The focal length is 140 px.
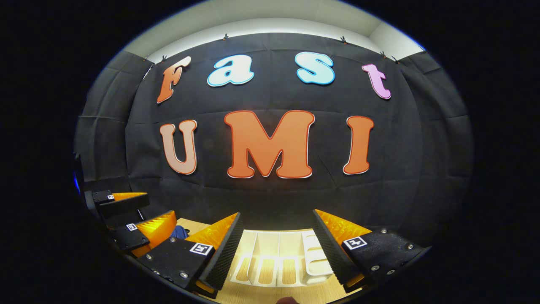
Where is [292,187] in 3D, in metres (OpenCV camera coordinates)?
(0.089, 0.149, 0.547)

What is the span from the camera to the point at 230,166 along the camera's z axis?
21.47 inches

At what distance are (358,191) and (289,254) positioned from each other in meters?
0.452

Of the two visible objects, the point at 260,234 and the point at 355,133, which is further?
the point at 355,133

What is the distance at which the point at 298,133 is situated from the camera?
48.7cm

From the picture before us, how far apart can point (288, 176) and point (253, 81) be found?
46.2 cm

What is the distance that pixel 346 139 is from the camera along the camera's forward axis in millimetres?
484

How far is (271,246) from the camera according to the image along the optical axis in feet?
1.285

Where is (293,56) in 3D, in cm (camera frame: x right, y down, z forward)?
(10.2, -50.7, 44.1)

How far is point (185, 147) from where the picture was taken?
1.788 ft

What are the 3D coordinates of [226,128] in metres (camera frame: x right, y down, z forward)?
(-0.177, -0.125, 0.509)

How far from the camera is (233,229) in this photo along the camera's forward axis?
0.357 feet

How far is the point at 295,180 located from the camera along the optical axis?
53.7cm

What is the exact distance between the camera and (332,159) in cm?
50.6

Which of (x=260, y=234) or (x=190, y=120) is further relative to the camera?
(x=190, y=120)

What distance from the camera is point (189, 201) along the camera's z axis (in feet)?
2.049

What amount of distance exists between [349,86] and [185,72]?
831mm

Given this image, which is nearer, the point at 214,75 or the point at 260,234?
the point at 260,234

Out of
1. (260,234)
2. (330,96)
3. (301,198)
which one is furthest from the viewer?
(301,198)

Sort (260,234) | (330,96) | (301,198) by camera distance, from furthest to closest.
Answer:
(301,198) → (330,96) → (260,234)

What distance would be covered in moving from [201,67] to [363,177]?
1015 millimetres

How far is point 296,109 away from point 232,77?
32.4cm

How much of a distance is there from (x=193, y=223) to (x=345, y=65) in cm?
130.8
